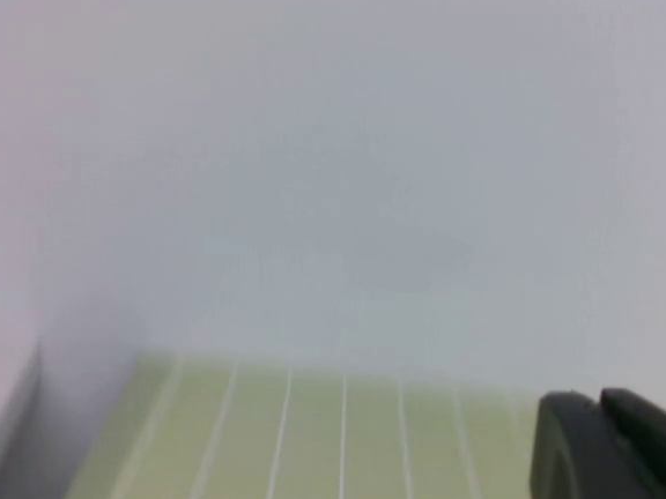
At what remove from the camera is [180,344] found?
0.631 meters

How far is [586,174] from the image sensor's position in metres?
0.554

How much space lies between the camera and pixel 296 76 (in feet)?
1.723

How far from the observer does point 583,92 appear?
1.715ft

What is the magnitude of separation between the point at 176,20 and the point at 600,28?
299 millimetres

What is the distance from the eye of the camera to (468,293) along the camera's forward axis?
0.607 m

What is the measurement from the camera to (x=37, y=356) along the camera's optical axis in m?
0.633

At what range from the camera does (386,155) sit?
547 mm

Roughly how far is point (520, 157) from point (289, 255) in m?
0.201

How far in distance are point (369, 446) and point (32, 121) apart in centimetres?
36.8

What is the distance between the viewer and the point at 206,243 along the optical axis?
58.9cm

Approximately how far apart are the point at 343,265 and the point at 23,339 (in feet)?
0.967

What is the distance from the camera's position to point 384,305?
2.009ft

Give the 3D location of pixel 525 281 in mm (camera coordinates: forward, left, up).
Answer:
(603, -164, -27)

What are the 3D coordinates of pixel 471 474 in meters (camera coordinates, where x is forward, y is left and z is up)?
(0.559, -0.110, -0.179)

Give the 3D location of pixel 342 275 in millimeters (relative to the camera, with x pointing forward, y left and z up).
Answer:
(600, -8, -22)

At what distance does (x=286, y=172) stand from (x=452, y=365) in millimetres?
236

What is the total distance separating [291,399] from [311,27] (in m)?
0.316
